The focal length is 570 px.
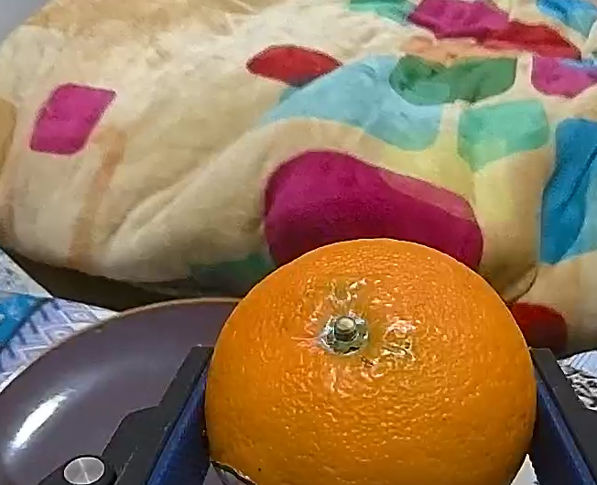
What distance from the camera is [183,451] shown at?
9.0 cm

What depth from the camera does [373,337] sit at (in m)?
0.090

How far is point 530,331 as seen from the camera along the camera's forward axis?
0.381 m

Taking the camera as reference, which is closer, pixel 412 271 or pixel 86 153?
pixel 412 271

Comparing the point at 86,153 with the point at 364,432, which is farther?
the point at 86,153

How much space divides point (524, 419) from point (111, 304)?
0.447m

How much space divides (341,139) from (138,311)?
0.201 meters

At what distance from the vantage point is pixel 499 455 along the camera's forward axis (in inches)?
3.32

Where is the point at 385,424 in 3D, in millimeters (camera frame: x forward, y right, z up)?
(82, 13, -27)

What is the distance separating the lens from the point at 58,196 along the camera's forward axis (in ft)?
1.616

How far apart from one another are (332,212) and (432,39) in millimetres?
446

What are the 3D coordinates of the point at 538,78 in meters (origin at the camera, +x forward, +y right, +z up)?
(0.509, 0.235, 0.163)

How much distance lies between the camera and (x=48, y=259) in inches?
19.49

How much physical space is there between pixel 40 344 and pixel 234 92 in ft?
1.012

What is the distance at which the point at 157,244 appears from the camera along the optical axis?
43.3cm

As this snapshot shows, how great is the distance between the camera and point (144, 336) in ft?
0.813

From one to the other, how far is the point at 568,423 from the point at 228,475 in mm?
58

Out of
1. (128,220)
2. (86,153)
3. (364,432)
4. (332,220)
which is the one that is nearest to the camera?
(364,432)

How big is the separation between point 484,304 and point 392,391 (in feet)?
0.086

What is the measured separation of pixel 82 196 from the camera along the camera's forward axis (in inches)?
18.85

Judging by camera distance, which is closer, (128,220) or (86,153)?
(128,220)

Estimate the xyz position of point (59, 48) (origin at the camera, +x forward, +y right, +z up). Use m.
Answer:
(0.614, -0.293, 0.228)

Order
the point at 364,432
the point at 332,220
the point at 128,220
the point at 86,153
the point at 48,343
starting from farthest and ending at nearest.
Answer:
the point at 86,153 → the point at 128,220 → the point at 332,220 → the point at 48,343 → the point at 364,432
